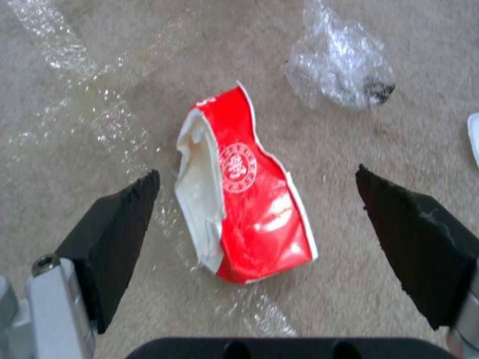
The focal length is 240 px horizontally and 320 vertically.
**Question:** Okay, the crushed red can versus the plastic bag near (338, 63): which one's closer to the camera?
**Answer:** crushed red can

**Question:** How wide does the hand have to open to take the crushed red can? Measure in centimetres. Leave out the unit.
**Answer:** 10

